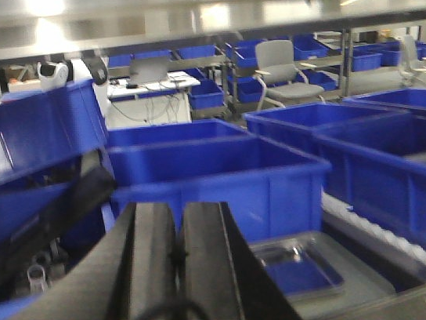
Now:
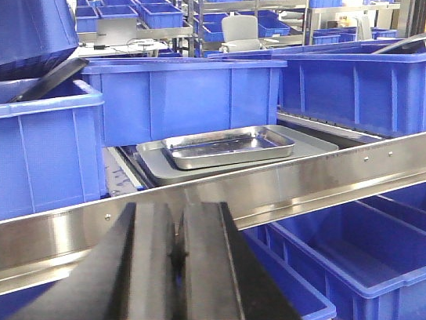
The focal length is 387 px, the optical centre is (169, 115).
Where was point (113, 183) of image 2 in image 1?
out of view
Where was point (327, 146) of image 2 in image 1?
[384, 285]
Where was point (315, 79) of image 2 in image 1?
[364, 173]
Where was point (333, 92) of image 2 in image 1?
[384, 194]
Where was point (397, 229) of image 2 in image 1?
out of view
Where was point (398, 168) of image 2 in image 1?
out of view
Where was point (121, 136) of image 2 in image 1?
hidden
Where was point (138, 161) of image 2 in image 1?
hidden
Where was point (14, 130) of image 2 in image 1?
out of view
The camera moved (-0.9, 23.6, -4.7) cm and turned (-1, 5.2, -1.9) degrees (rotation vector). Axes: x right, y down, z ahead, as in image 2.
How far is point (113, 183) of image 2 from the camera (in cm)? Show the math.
Match in image 1: out of view, so can't triangulate
Estimated depth: about 68.2 cm
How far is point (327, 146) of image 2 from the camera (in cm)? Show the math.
Match in image 1: (384, 285)
Lens distortion: small
Corrected for the turn = (384, 285) rotated by (1, -5.2, 1.9) degrees = (334, 276)
Disparity in y = 276 - 146 = 130 px
Pixels from centre = 276 - 115 = 161 px
Depth = (focal length * move down - pixels from centre * move ahead) / disparity = (387 * 23.6 - 161 * (-4.7)) / 130 = (9133.2 - (-756.7)) / 130 = 9889.9 / 130 = 76.1 cm
